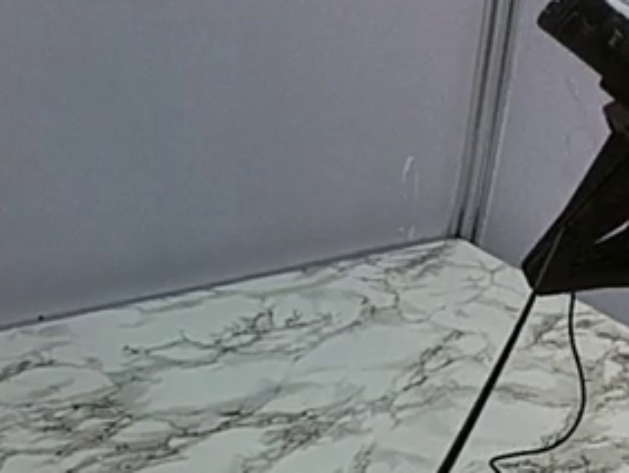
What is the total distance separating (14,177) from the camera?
601 millimetres

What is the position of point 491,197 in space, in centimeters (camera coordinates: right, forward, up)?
(22.6, 94.5, 5.0)

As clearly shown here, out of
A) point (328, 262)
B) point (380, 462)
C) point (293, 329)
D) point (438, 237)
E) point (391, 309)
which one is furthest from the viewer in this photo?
point (438, 237)

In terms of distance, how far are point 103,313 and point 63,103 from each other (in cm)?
19.2

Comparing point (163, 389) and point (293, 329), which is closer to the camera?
point (163, 389)

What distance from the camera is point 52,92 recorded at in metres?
0.595

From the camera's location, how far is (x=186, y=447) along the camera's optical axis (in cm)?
49.8

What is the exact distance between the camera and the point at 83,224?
656 mm

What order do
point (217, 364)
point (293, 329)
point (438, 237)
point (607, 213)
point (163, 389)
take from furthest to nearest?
point (438, 237) → point (293, 329) → point (217, 364) → point (163, 389) → point (607, 213)

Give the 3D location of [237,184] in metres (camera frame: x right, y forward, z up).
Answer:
(-0.076, 0.740, 0.052)

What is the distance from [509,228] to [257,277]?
1.145ft

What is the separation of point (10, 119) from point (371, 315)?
14.56 inches

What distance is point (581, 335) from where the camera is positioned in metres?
0.708

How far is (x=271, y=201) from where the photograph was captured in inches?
30.42

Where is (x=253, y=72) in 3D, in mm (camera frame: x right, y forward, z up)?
(-58, 705, 156)

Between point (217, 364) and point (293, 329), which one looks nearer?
point (217, 364)

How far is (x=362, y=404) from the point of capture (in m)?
0.568

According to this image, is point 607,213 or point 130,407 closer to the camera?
point 607,213

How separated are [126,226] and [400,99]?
0.339 metres

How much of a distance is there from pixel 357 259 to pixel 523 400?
0.288 meters

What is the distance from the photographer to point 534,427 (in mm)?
557

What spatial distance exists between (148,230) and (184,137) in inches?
3.72

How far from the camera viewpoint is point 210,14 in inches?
25.84
